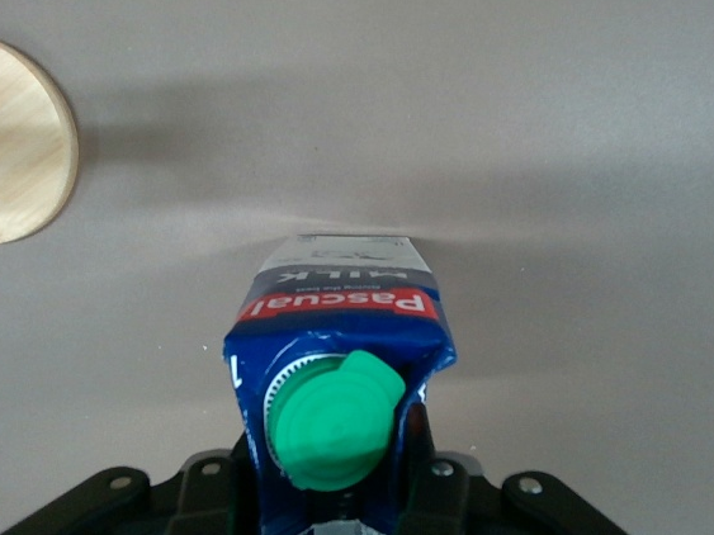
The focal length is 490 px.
The depth of the milk located at (339, 386) is 0.11 m.
Going straight from pixel (679, 197) to pixel (441, 194) covers 0.15 m.
Pixel (468, 216) is at a depth of 0.31 m.
Taking depth into account, pixel (682, 322) and the milk located at (339, 386) are 0.31 m apart.
The camera sees pixel (679, 197) at a depth of 0.31 m.
The actual distance between pixel (603, 252) and pixel (638, 70) is close to 0.11 m.
